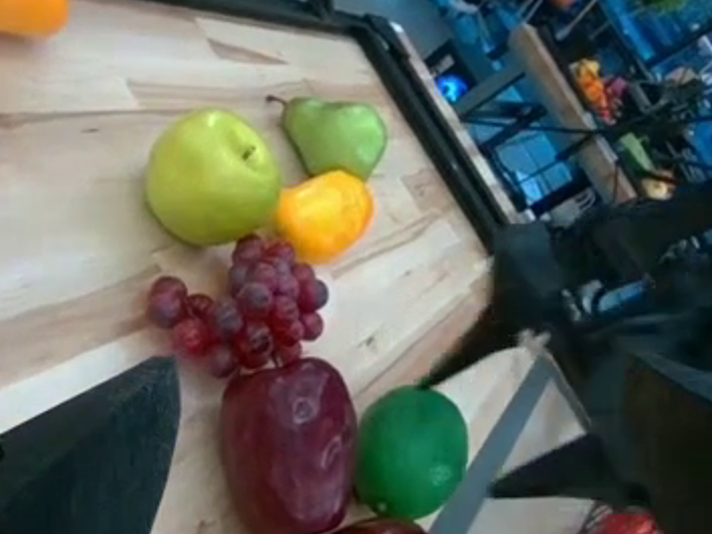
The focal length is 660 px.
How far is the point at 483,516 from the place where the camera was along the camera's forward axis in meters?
0.481

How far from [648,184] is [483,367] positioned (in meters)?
1.558

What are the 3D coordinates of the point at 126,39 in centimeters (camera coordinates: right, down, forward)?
(-15.5, -15.3, 43.5)

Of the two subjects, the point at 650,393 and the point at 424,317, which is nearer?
the point at 650,393

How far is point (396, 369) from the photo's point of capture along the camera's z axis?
1.613ft

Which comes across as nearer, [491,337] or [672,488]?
[672,488]

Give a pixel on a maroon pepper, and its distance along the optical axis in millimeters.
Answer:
(289,446), 297 millimeters

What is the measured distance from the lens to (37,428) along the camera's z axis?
0.076 m

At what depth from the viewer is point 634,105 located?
6.171ft

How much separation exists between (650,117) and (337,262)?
1.714 m

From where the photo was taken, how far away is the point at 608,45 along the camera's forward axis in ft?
12.413

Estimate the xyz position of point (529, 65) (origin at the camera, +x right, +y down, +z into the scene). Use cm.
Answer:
(50.9, -59.3, 193.8)

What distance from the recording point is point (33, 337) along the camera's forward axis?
28.1 cm

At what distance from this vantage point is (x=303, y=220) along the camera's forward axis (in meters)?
0.430

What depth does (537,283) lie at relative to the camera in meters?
0.315

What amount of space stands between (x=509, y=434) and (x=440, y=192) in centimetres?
28.8

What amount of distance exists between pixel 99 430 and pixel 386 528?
259 millimetres

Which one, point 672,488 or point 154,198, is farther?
point 154,198
